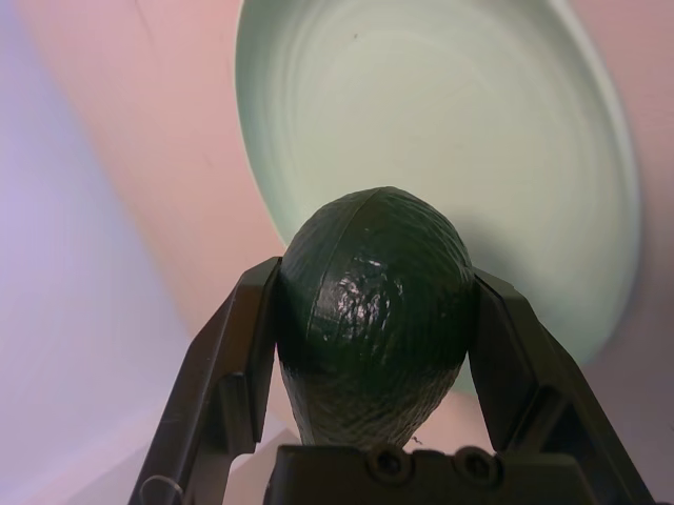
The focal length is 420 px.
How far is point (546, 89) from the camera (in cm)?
11.9
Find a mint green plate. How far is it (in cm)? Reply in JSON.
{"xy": [478, 105], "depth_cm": 13.8}
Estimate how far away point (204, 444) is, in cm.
7.3
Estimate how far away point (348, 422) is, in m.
0.10
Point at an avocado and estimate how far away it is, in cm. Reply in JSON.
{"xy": [377, 302], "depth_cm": 9.5}
